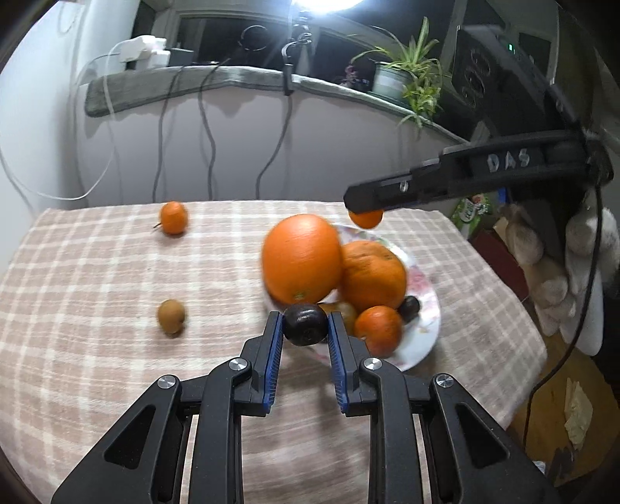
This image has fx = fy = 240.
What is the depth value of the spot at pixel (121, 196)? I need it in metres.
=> 0.408 m
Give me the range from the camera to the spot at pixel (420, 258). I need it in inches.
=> 13.0 in
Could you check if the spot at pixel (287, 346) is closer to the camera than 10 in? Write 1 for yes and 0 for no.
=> 1
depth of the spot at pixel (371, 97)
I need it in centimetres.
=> 43.3 cm
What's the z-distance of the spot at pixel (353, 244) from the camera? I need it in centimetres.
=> 21.0 cm
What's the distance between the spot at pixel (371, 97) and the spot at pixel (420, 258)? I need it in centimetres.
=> 37.5 cm
